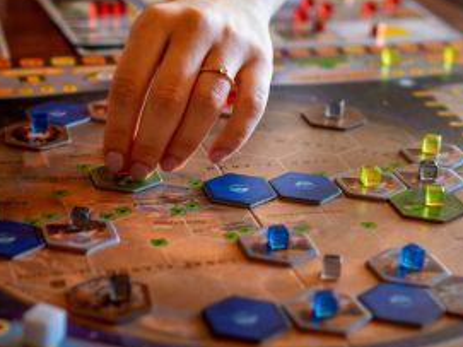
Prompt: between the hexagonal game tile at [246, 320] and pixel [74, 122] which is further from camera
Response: Pixel [74, 122].

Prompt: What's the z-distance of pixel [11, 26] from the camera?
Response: Approximately 110.7 cm.

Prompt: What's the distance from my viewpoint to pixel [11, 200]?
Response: Approximately 85.3 cm.

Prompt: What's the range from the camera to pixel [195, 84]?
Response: Approximately 87.7 cm.

